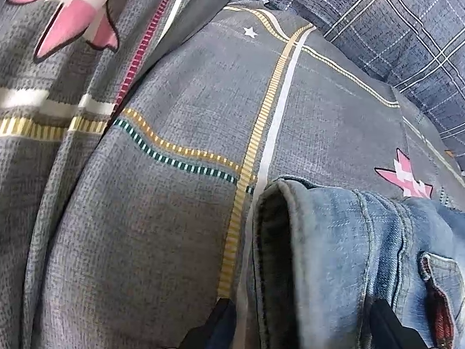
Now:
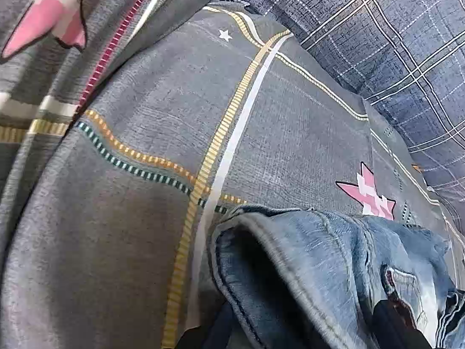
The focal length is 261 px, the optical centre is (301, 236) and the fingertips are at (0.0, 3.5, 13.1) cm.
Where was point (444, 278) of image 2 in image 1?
out of view
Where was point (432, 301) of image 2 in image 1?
out of view
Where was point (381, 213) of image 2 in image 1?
[421, 197]
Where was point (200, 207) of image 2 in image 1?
[249, 194]
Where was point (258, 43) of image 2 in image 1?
[283, 38]
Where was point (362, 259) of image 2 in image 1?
[395, 246]
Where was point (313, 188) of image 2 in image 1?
[354, 174]
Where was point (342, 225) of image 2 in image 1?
[378, 210]
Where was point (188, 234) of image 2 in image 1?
[237, 222]
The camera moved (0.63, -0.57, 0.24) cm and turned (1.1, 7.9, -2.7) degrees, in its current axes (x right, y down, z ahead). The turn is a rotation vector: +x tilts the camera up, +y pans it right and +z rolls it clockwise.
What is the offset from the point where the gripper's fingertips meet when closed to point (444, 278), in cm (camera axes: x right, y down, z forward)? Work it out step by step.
In image 1: out of view, so can't triangulate
Estimated depth ≈ 28.9 cm
Right of the camera ≈ 17.9 cm
Down from the camera ≈ 5.3 cm
Offset = (right, down, depth) - fingertips = (17.9, 5.3, 28.9) - (0.0, 3.5, 13.1) = (17.9, 1.8, 15.8) cm
Is that point where the fingertips would close? no
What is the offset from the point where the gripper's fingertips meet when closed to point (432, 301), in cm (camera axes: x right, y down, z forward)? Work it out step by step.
In image 1: out of view, so can't triangulate
Estimated depth ≈ 25.8 cm
Right of the camera ≈ 14.6 cm
Down from the camera ≈ 7.2 cm
Offset = (right, down, depth) - fingertips = (14.6, 7.2, 25.8) - (0.0, 3.5, 13.1) = (14.6, 3.7, 12.7) cm
Is that point where the fingertips would close? no
